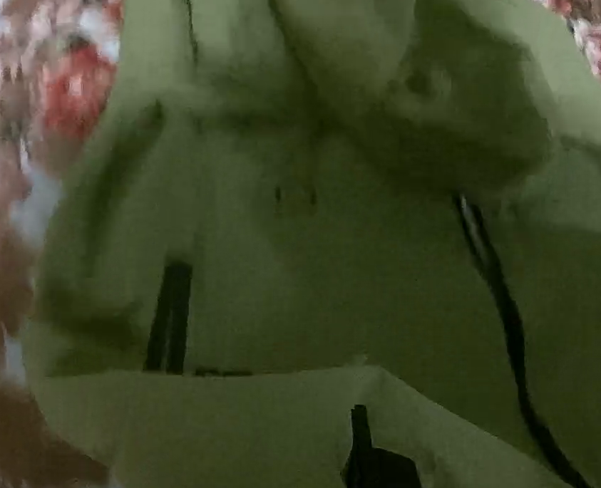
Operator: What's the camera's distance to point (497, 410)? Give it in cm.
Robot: 26.3 centimetres.
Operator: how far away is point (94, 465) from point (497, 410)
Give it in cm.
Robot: 26.4 centimetres.
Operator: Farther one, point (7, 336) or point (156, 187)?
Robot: Point (156, 187).
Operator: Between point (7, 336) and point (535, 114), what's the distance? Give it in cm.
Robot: 42.3 centimetres.
